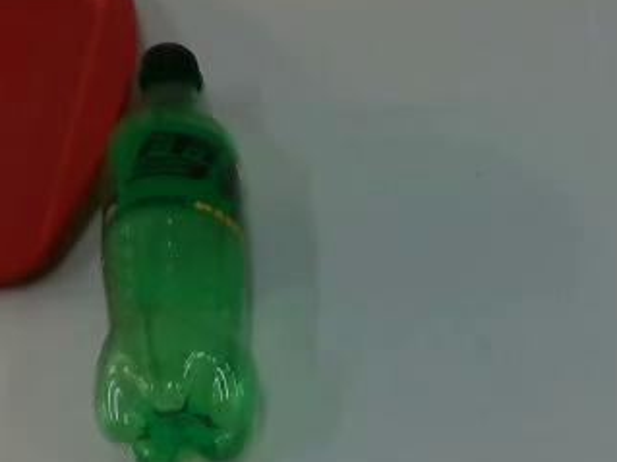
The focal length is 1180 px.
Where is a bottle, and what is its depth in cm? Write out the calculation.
Location: (175, 379)
Endpoints: (103, 258), (246, 258)
Apparent size = 246 - 103 = 143 px
Physical size ~ 5.8 cm
Depth = focal length * physical size / apparent size = 1180 * 5.8 / 143 = 47.9 cm
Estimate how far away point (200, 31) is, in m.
0.67
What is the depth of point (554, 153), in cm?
59.7
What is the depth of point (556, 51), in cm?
65.2
